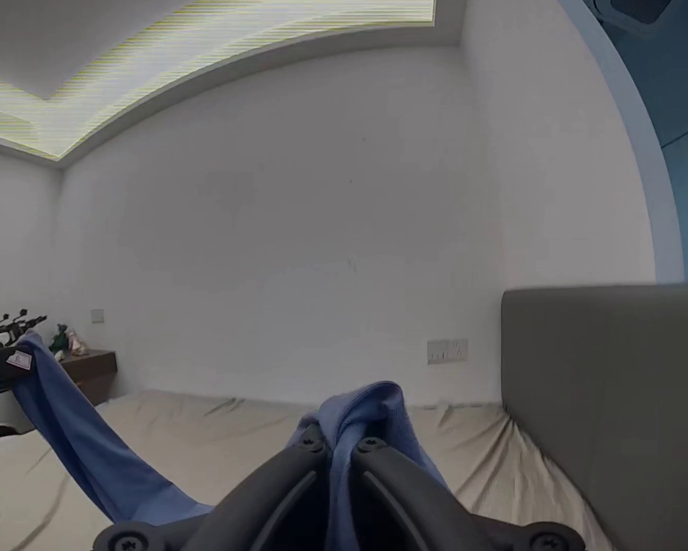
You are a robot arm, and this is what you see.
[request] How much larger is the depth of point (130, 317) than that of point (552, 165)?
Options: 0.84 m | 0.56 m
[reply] 0.84 m
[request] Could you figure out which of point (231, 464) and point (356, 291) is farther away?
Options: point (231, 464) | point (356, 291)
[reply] point (356, 291)
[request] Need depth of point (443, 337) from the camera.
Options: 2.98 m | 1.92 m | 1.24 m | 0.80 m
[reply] 1.24 m
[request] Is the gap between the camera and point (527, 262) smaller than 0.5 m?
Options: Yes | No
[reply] No
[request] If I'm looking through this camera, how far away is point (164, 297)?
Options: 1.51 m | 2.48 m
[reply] 1.51 m
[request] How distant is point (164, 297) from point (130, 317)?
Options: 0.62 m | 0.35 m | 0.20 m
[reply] 0.35 m
